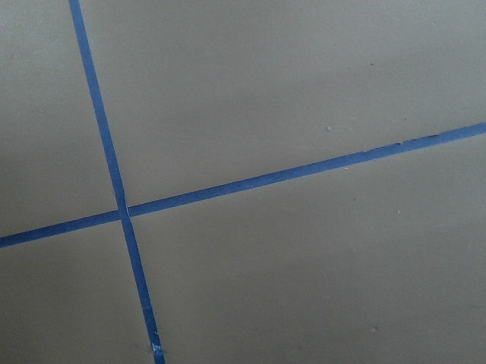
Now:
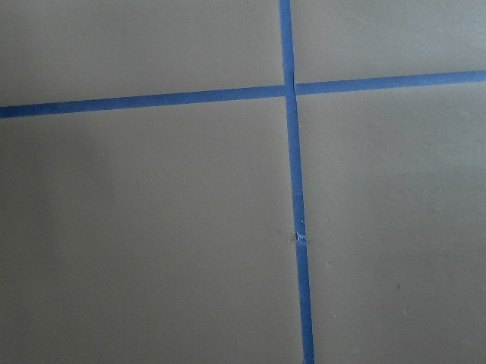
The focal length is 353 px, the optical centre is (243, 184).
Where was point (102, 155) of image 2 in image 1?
out of view
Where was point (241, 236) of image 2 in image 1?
[102, 354]
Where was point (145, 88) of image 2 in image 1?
out of view
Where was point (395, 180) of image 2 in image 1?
[235, 282]
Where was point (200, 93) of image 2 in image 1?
[46, 229]
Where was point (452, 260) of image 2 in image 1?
[305, 351]
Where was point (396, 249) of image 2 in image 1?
[248, 348]
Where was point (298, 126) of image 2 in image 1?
[137, 245]
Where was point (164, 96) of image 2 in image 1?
[15, 236]
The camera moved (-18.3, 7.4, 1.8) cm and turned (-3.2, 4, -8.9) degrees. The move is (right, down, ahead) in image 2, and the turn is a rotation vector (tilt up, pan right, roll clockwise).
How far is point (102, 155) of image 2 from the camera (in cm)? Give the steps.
Same point in image 1: out of view, so can't triangulate
Estimated depth ≈ 31.7 cm
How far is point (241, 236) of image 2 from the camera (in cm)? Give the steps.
Same point in image 1: (102, 354)
Lens distortion: small
With the camera's turn undone = (102, 354) rotated by (3.2, -4, 8.9) degrees = (53, 310)
Disparity in x = 53 - 241 = -188 px
Pixels from centre = 53 - 243 = -190 px
Depth = (focal length * move right - pixels from centre * move ahead) / disparity = (353 * (-18.3) - (-190) * 1.8) / (-188) = (-6459.9 - (-342)) / (-188) = -6117.9 / (-188) = 32.5 cm
